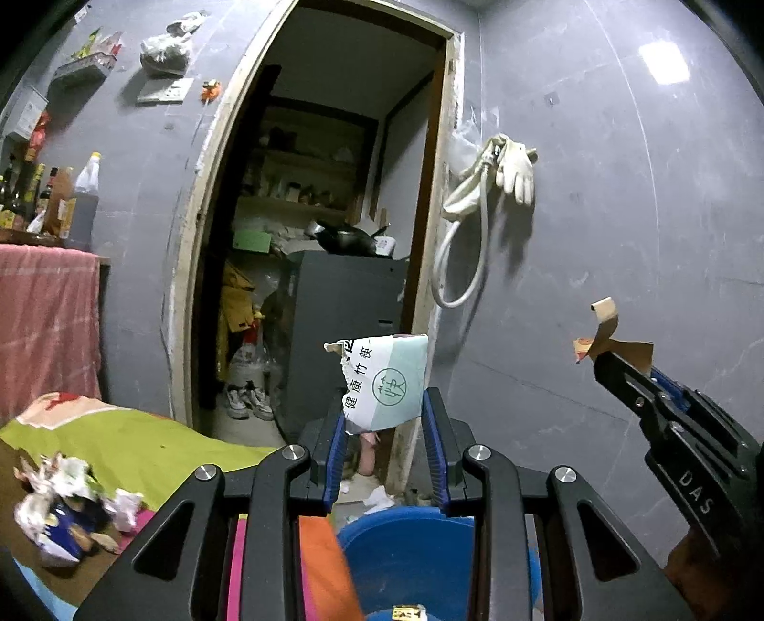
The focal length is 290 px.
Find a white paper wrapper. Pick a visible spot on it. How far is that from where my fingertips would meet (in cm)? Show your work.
Where the fingertips would meet: at (383, 398), depth ≈ 13.1 cm
White paper wrapper: at (383, 369), depth ≈ 11.0 cm
Ahead = object depth - fingertip depth = 11.0 - 13.1 = -2.1 cm
Right of the fingertips ≈ 0.0 cm
Down from the fingertips ≈ -1.7 cm
Total distance = √(ahead² + right² + down²) = √((-2.1)² + 0.0² + (-1.7)²) = 2.7 cm
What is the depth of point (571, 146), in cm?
53.7
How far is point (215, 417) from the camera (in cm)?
124.6
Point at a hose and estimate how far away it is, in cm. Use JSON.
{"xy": [441, 257], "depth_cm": 72.5}
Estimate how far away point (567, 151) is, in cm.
54.8
